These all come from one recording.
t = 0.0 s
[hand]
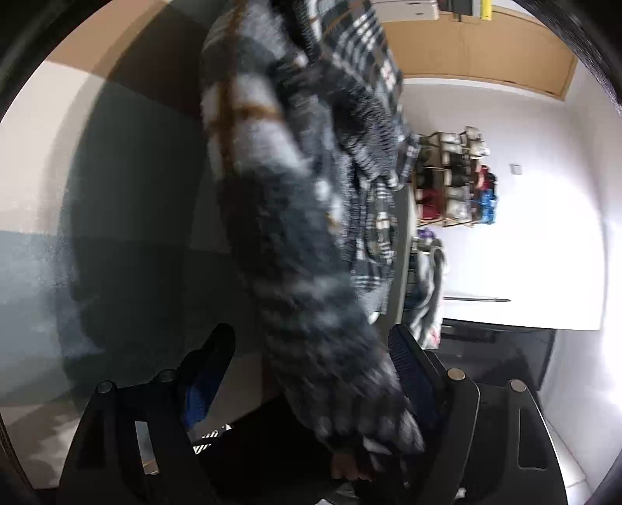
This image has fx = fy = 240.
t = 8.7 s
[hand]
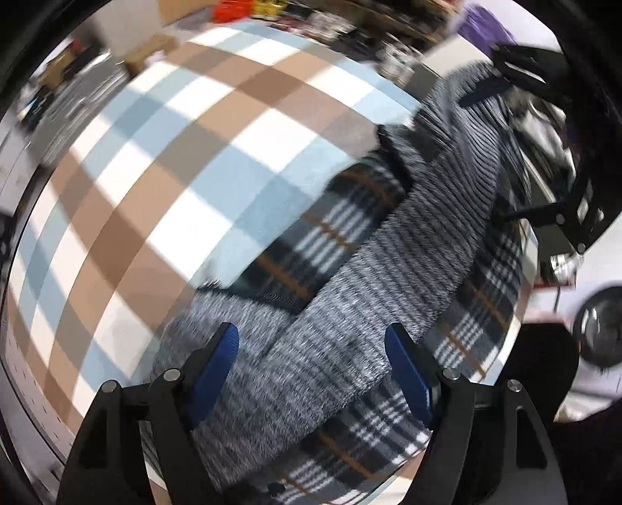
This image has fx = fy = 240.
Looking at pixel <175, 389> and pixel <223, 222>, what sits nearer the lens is pixel <175, 389>.
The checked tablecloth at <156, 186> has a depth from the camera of 170 millimeters.
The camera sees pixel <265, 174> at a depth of 181 millimeters.
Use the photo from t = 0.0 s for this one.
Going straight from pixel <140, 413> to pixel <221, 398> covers 115 millimeters.
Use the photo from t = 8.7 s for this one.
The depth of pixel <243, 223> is 175 millimeters.
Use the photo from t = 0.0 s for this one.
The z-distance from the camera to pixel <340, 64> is 148 millimeters.
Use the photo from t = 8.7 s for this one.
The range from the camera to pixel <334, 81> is 208 millimeters.
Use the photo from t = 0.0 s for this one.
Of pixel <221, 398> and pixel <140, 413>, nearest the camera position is pixel <140, 413>.
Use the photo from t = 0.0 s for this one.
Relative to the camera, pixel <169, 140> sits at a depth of 107 millimeters.
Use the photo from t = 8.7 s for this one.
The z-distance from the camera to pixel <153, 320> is 157 millimeters.
